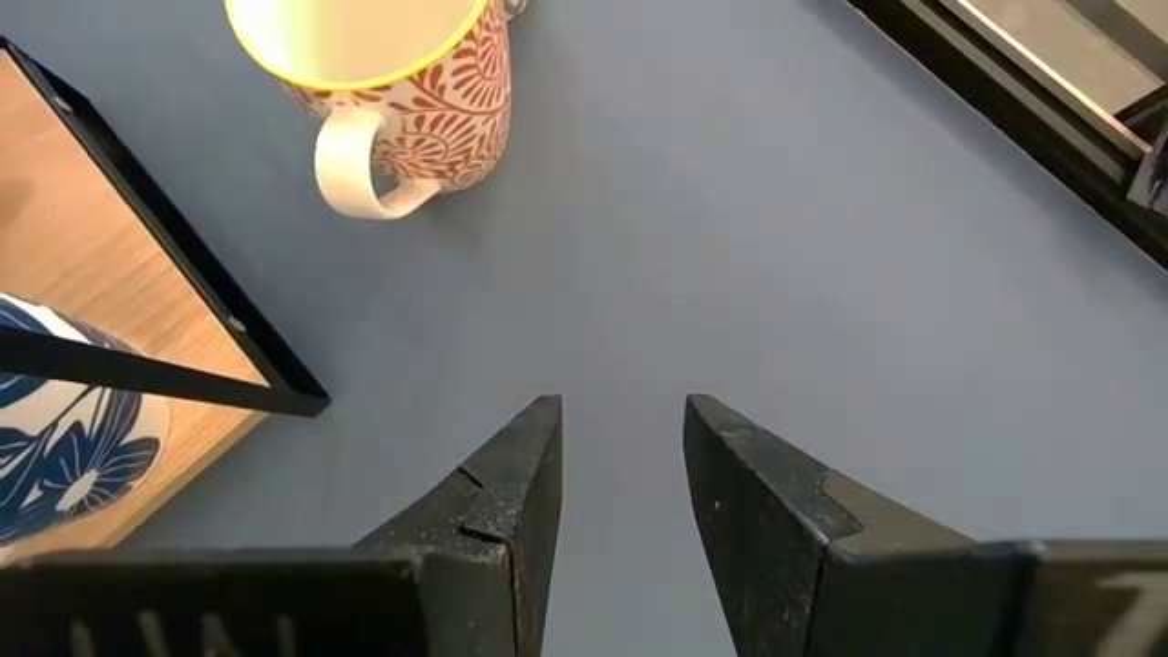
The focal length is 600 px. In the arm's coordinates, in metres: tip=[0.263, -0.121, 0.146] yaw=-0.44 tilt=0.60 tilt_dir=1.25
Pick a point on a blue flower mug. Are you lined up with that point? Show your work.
Blue flower mug: pixel (55, 448)
Spot straight below the gripper: (635, 456)
Gap right in the picture ≈ -0.139 m
Gap up in the picture ≈ -0.003 m
Picture right, in the arm's axes = (cos(yaw), sin(yaw)) = (cos(-0.44), sin(-0.44)) = (0.905, -0.426)
Picture up, in the arm's axes = (-sin(yaw), cos(yaw)) = (0.426, 0.905)
Move = gap right × picture right + gap up × picture up = -0.139 × (0.905, -0.426) + (-0.003) × (0.426, 0.905) = (-0.127, 0.056) m
Target = tip + move = (0.263, -0.121) + (-0.127, 0.056) = (0.136, -0.065) m
Length of the move = √((-0.127)² + 0.056²) = 0.139 m
Lined up (within 0.02 m)? 0.139 ≥ 0.02, so no
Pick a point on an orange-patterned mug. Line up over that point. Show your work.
Orange-patterned mug: pixel (375, 75)
Spot straight below the gripper: (635, 456)
Gap right in the picture ≈ -0.078 m
Gap up in the picture ≈ 0.109 m
Picture right, in the arm's axes = (cos(yaw), sin(yaw)) = (cos(-0.44), sin(-0.44)) = (0.905, -0.426)
Picture up, in the arm's axes = (-sin(yaw), cos(yaw)) = (0.426, 0.905)
Move = gap right × picture right + gap up × picture up = -0.078 × (0.905, -0.426) + 0.109 × (0.426, 0.905) = (-0.024, 0.132) m
Target = tip + move = (0.263, -0.121) + (-0.024, 0.132) = (0.239, 0.011) m
Length of the move = √((-0.024)² + 0.132²) = 0.134 m
Lined up to begin with (within 0.02 m)? 0.134 ≥ 0.02, so no
